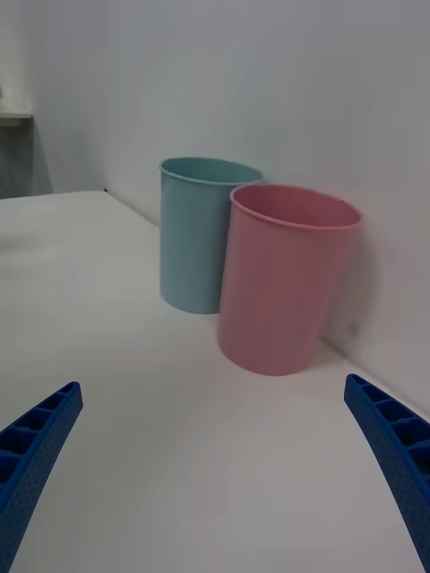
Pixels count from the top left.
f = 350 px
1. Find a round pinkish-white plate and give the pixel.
not in this picture
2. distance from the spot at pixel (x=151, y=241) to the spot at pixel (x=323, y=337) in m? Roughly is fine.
~0.44 m
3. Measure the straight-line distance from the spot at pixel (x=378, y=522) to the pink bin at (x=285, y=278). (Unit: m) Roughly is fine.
~0.26 m
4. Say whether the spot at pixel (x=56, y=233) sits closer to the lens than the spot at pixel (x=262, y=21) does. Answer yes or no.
no
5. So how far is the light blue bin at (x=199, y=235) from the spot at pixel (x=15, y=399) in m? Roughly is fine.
~0.31 m
